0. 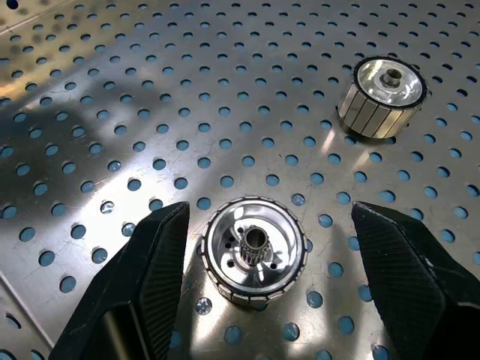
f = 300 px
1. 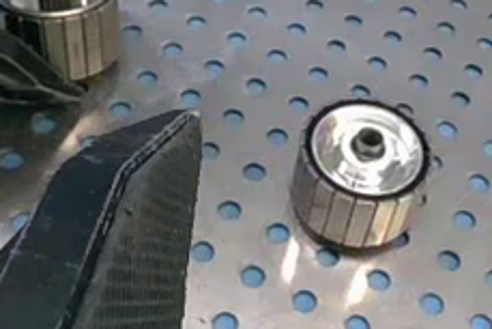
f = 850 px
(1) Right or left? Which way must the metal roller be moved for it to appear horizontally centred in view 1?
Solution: Left
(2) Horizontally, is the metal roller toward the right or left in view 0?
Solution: Right
